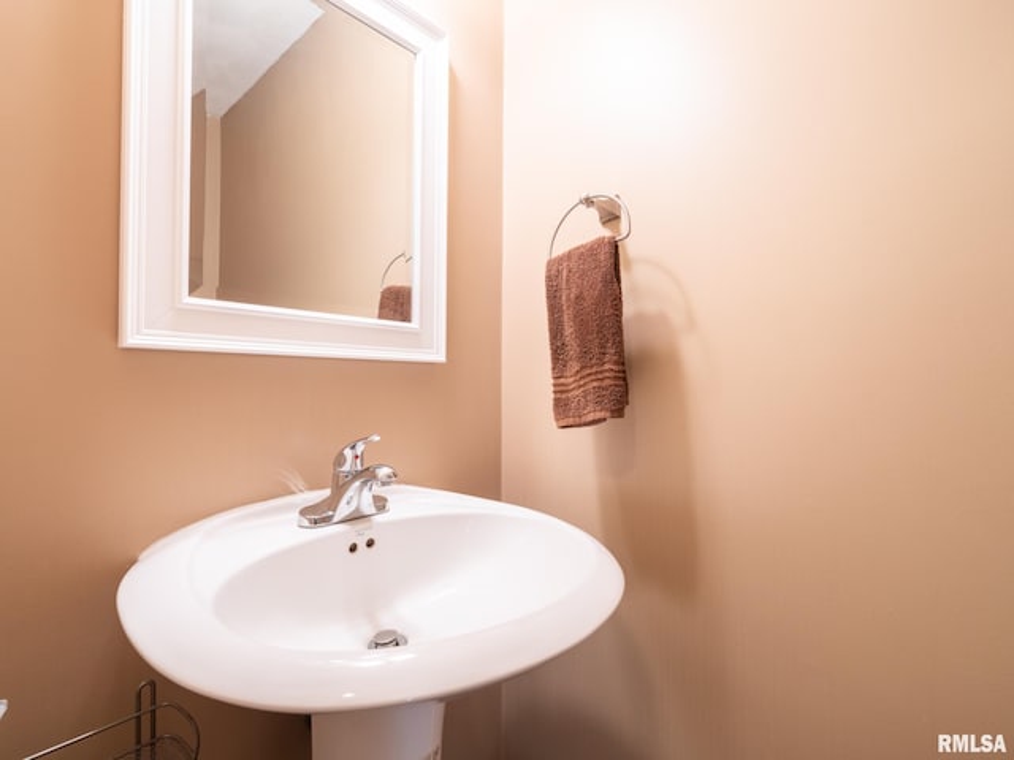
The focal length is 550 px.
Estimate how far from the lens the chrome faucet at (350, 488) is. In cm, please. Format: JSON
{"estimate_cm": 73.7}
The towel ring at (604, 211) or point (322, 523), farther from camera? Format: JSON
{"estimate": "towel ring at (604, 211)"}
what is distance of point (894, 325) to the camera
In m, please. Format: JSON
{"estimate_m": 0.664}
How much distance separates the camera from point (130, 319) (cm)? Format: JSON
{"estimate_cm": 64.4}
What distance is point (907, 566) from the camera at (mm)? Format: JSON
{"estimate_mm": 655}
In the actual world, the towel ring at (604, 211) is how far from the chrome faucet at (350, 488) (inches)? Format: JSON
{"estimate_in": 23.0}
